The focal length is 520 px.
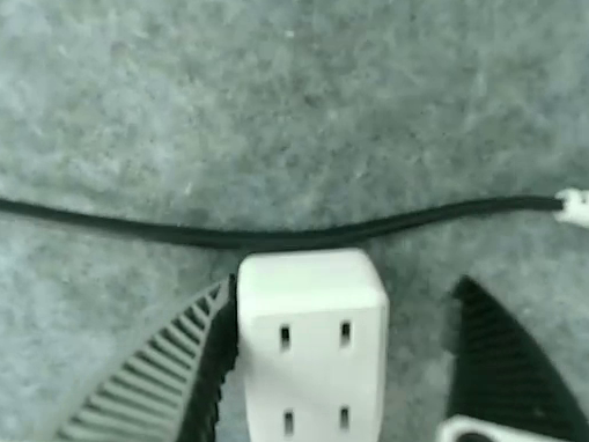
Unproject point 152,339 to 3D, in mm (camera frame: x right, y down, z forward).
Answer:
(-27, 22, 100)

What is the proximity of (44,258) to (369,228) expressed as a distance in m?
0.081

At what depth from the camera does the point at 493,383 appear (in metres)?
0.087

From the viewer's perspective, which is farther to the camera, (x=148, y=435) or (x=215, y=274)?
(x=215, y=274)

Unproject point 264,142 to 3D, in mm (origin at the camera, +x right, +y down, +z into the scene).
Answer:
(-7, -19, 125)

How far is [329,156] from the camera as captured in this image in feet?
0.419

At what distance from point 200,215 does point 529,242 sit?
0.277ft

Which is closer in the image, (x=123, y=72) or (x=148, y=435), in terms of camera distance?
(x=148, y=435)

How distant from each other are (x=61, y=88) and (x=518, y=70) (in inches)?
4.18

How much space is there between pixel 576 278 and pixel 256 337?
0.090 meters

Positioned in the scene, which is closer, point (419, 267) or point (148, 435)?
point (148, 435)

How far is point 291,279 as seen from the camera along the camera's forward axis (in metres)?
0.111

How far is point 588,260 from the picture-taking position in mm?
141

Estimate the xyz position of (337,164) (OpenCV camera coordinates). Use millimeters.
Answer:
(11, -14, 128)

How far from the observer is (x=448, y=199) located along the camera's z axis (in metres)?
0.134

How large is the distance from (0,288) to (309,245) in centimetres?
7.8

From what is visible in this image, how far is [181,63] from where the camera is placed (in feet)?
0.382

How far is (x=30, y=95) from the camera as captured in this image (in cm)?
11.7

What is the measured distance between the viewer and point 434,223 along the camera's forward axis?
0.439ft

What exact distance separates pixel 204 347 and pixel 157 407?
0.052ft

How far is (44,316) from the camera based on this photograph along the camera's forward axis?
13.5 centimetres
